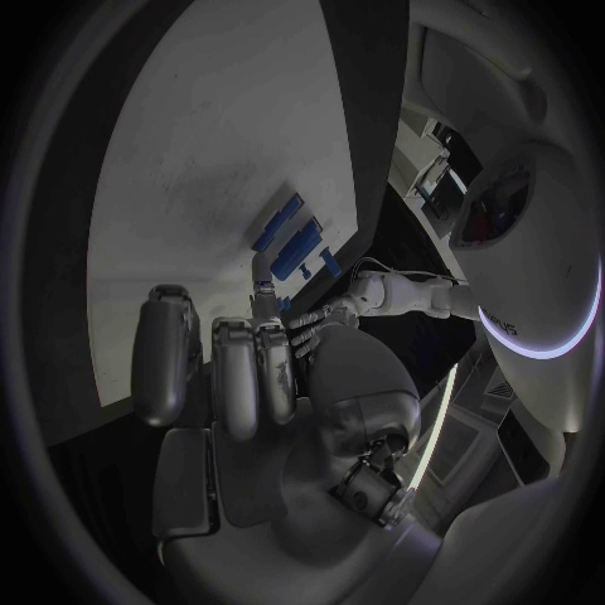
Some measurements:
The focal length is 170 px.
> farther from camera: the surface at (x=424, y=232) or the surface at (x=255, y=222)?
the surface at (x=424, y=232)
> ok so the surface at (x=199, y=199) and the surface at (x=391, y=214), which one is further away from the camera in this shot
the surface at (x=391, y=214)
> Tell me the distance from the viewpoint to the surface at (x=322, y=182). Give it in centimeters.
16.8cm
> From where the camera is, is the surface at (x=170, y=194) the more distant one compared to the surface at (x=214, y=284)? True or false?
false
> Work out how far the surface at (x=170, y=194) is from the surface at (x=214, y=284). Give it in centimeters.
10.2cm
